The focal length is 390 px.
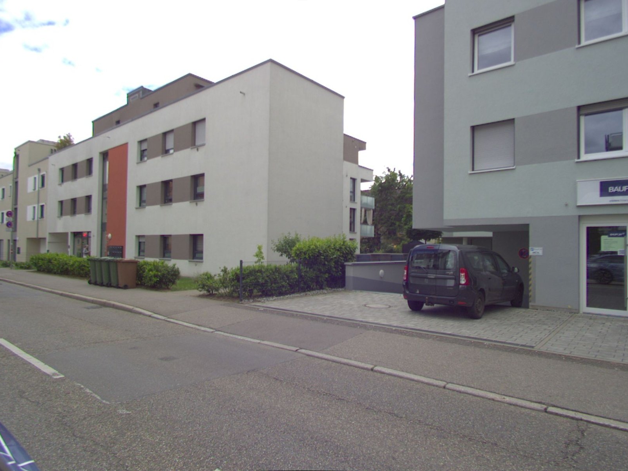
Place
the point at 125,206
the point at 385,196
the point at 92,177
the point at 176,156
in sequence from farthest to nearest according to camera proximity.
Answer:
the point at 385,196, the point at 92,177, the point at 125,206, the point at 176,156

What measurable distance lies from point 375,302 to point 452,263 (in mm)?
3073

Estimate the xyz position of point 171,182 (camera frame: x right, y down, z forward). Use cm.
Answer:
(-818, -297, 2226)

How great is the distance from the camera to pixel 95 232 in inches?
1107

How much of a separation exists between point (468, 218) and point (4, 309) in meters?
12.7

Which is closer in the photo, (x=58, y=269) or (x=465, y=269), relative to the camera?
(x=465, y=269)

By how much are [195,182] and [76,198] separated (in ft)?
52.9

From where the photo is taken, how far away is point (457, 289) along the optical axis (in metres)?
8.44

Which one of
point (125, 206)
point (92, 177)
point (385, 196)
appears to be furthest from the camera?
point (385, 196)

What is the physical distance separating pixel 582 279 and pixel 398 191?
36.2 metres

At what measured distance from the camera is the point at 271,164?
16820 millimetres

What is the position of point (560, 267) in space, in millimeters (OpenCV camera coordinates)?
(6115, 783, 9874)

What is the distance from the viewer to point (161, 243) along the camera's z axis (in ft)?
73.7

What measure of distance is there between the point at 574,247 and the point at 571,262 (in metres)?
0.36

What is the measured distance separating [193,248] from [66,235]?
2278 cm

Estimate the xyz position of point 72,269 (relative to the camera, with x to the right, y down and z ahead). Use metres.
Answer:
(-11.68, 1.59, 18.65)

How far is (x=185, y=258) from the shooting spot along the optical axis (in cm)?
2053

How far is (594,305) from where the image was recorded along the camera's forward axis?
9586 millimetres

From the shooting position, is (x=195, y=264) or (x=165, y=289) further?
(x=195, y=264)

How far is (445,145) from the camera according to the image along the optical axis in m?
12.9

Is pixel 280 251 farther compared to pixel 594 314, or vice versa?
pixel 280 251

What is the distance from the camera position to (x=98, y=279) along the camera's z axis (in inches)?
584

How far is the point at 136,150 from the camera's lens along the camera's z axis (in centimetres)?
2462
